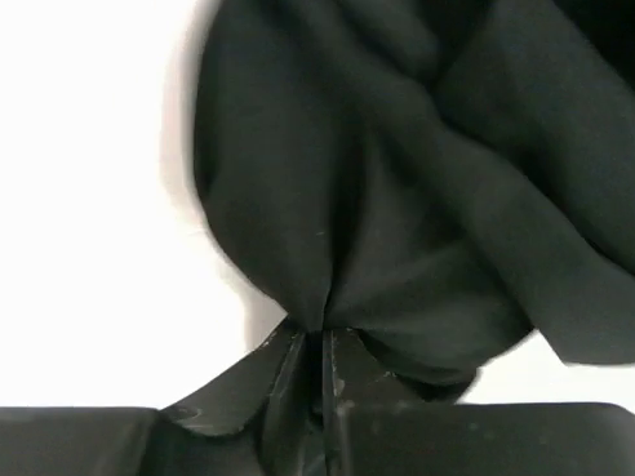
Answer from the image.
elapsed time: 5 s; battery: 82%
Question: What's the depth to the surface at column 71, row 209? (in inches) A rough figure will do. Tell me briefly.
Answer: Approximately 6 in.

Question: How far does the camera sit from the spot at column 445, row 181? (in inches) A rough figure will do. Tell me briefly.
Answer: It's roughly 5 in from the lens.

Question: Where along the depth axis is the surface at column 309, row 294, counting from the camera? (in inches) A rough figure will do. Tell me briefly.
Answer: 5 in, roughly.

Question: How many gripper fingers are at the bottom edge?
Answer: There are two gripper fingers at the bottom edge.

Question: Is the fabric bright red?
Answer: No, the fabric is a very dark, nearly black colour.

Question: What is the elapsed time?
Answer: The elapsed time is 5 s.

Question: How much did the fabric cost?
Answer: I can't tell the fabric's cost from a photo.

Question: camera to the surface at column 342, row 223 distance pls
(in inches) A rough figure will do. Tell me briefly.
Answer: It's about 5 in away.

